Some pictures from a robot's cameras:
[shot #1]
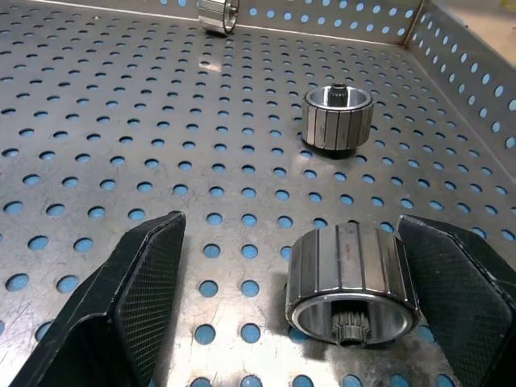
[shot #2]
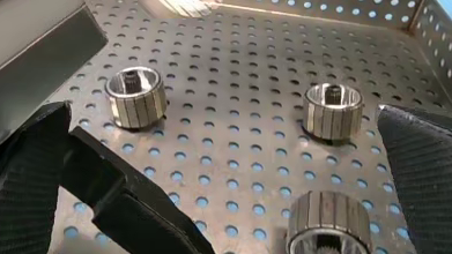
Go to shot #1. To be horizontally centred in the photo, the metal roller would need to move left.
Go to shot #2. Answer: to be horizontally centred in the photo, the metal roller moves right.
